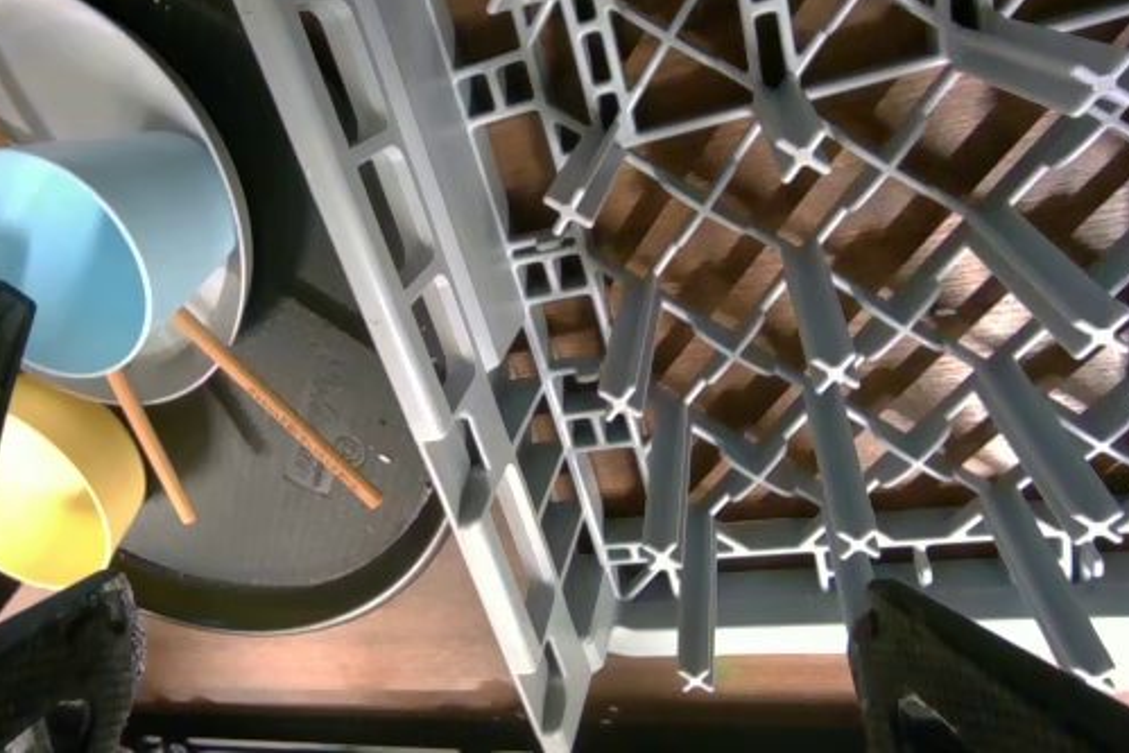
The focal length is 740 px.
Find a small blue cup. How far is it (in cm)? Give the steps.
Location: (16, 202)
Opposite edges: (72, 140), (98, 374)
Span in the image = √((98 - 72)² + (374 - 140)²) = 235 px
Real span ≈ 7.6 cm
Depth = focal length × real span / span in the image = 740 × 7.6 / 235 = 23.9 cm
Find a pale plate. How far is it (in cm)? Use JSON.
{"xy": [75, 84], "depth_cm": 29.5}
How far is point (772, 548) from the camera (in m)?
0.29
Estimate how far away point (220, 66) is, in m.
0.28
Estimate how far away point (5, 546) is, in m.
0.40
